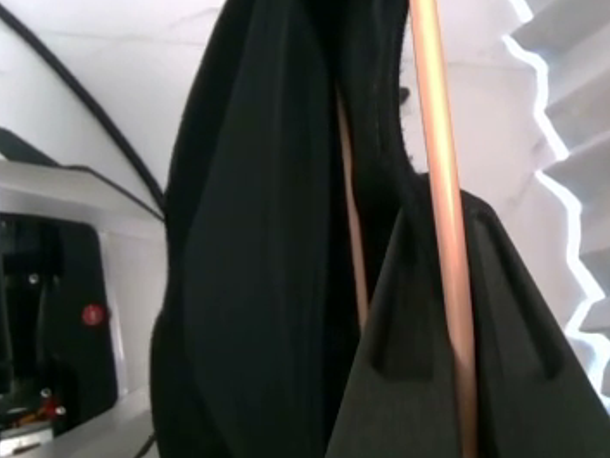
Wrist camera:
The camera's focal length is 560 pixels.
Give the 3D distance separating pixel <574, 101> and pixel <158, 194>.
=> roughly 1.05m
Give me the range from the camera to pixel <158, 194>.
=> roughly 1.15m
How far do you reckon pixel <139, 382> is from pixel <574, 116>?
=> roughly 1.20m
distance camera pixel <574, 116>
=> roughly 1.39m
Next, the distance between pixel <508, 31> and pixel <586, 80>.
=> roughly 0.28m
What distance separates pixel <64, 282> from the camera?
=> roughly 0.88m
